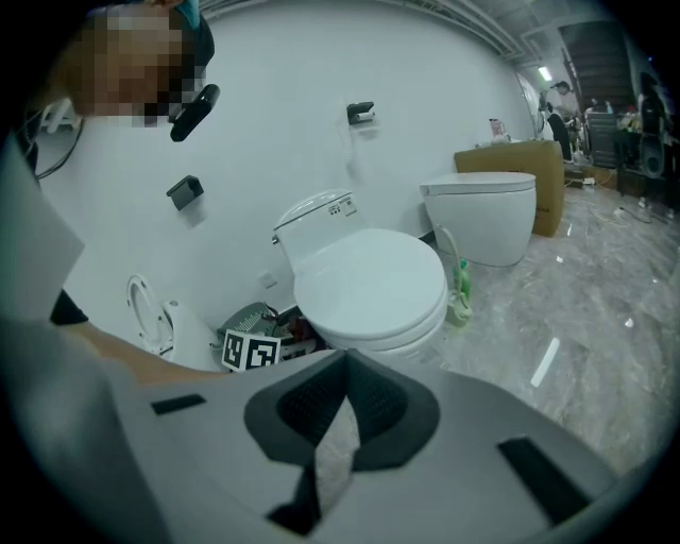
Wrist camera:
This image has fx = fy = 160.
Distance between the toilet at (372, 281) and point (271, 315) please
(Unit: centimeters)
Approximately 63.2 cm.
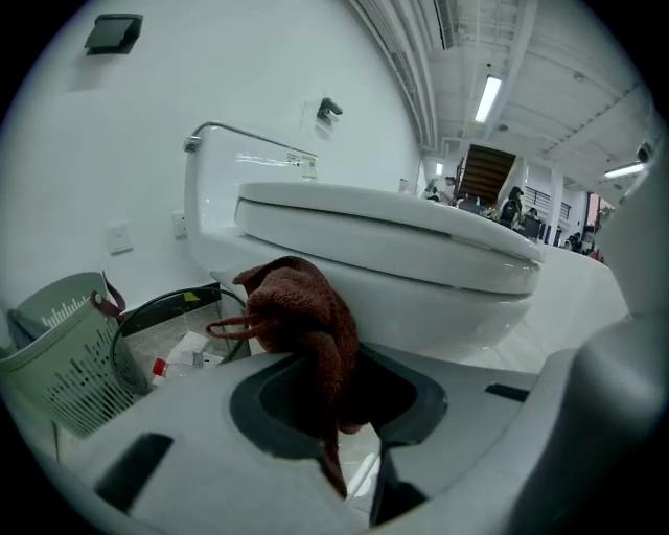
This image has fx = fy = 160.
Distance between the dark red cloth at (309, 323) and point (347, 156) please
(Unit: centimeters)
Approximately 139.6 cm.
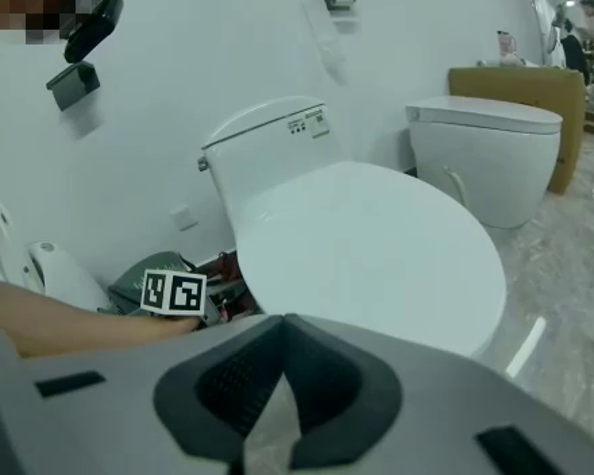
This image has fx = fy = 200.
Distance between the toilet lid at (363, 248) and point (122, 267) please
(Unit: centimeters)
Approximately 109.9 cm.
